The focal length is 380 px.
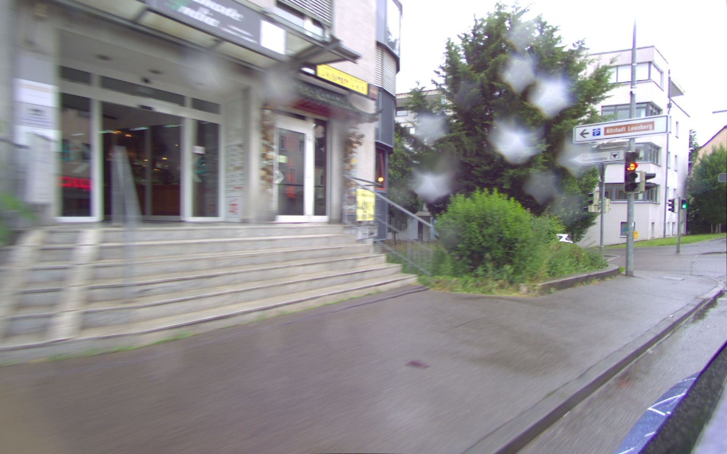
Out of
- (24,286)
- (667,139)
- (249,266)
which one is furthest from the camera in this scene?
(667,139)

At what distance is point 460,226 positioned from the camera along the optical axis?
27.3 feet

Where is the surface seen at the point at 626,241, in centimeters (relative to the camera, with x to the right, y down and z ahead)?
(2040, 137, 2860)

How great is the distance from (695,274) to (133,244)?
15.5 metres

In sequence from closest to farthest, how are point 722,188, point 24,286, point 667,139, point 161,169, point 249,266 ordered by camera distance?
point 24,286 < point 249,266 < point 161,169 < point 667,139 < point 722,188

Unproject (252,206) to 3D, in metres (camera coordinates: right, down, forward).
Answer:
(-2.22, -0.34, 7.85)

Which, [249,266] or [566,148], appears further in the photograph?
[566,148]

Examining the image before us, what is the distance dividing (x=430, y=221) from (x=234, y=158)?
4503 millimetres

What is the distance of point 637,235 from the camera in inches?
1118

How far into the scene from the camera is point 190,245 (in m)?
5.11

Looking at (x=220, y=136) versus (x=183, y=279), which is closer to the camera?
(x=183, y=279)

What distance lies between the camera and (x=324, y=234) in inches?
273

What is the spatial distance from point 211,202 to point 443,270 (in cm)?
574

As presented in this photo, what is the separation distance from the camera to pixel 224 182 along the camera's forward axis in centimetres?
866

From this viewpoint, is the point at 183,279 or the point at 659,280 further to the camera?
the point at 659,280

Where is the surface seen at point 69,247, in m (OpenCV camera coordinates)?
(-3.30, 0.27, 4.28)

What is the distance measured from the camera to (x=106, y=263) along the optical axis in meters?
4.16

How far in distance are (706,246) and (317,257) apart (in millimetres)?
27575

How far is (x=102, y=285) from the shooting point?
394 centimetres

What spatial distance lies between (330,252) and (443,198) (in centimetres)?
946

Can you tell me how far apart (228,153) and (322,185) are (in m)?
2.41

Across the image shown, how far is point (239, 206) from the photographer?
8.21 meters

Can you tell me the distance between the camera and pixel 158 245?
4.81m
